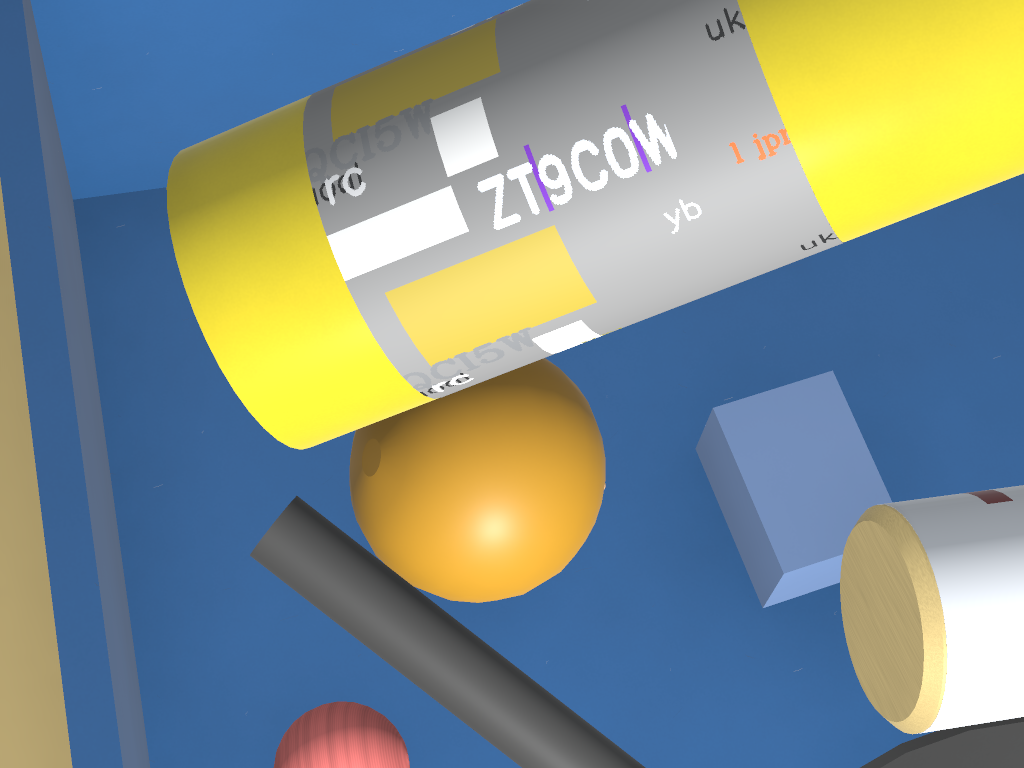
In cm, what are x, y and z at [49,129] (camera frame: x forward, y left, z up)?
(61.9, 13.1, 7.2)

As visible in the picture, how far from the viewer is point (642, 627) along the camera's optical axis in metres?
0.69

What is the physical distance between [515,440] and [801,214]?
11.1 cm

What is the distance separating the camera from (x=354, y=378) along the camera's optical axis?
0.56m

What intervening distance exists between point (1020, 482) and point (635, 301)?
0.727ft

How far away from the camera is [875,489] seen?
0.68 meters

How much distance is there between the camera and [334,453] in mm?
702

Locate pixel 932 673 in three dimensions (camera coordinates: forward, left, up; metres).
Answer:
(0.598, -0.115, -0.079)

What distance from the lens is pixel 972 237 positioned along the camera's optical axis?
753 mm

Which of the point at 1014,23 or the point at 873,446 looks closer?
the point at 1014,23

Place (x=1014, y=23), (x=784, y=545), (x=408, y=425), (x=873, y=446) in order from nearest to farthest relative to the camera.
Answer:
(x=1014, y=23) < (x=408, y=425) < (x=784, y=545) < (x=873, y=446)

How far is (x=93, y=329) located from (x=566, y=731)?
21.5cm

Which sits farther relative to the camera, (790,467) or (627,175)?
(790,467)

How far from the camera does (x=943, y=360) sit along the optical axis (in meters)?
0.73

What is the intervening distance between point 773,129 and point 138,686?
272 mm

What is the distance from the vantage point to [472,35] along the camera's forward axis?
55.4 cm

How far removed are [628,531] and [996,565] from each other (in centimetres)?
13.7

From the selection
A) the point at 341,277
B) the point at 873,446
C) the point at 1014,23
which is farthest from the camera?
the point at 873,446

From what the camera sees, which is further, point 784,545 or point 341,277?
point 784,545

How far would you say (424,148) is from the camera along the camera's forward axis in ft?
1.77

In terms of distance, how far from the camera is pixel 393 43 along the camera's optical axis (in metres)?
0.68

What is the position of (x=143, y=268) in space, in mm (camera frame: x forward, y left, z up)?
(723, 122, 38)

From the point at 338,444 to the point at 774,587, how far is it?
14.7 cm
